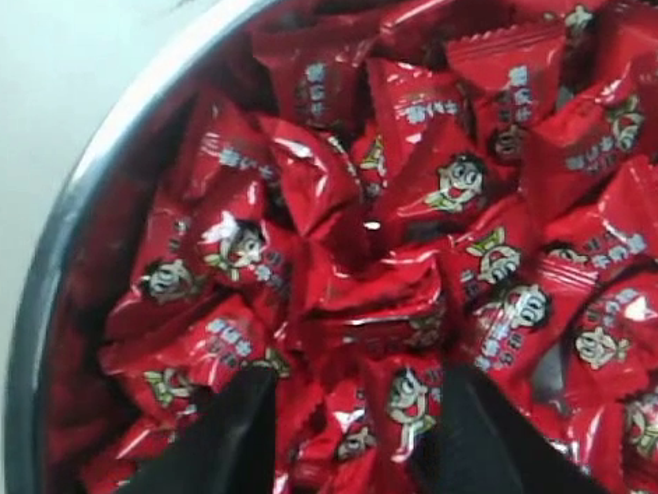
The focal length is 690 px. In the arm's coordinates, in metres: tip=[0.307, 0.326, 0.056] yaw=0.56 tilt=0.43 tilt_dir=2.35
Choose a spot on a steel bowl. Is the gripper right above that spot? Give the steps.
Steel bowl: pixel (62, 412)
Where the gripper would land: (372, 381)
Error right in the image ≈ -0.075 m
Error up in the image ≈ -0.010 m
Image right, in the arm's axes = (cos(yaw), sin(yaw)) = (cos(0.56), sin(0.56)) = (0.847, 0.531)
Image up, in the arm's axes = (-sin(yaw), cos(yaw)) = (-0.531, 0.847)
Move = error right × image right + error up × image up = -0.075 × (0.847, 0.531) + (-0.010) × (-0.531, 0.847) = (-0.058, -0.048) m
Target = tip + move = (0.307, 0.326) + (-0.058, -0.048) = (0.249, 0.278) m
Length of the move = √((-0.058)² + (-0.048)²) = 0.075 m
Lined up (within 0.02 m)? 0.075 ≥ 0.02, so no
